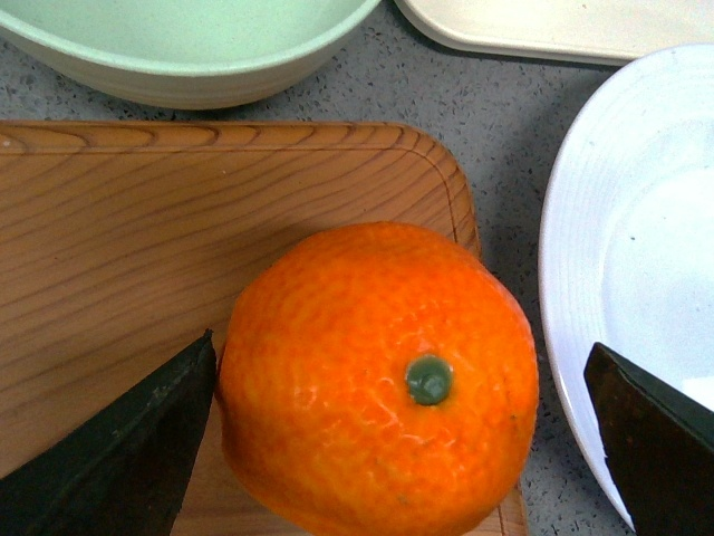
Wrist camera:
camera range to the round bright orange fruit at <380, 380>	7.5 cm
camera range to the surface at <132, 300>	13.2 cm
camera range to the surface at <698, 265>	20.0 cm
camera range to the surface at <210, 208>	14.4 cm
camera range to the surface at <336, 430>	7.4 cm
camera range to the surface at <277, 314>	8.3 cm
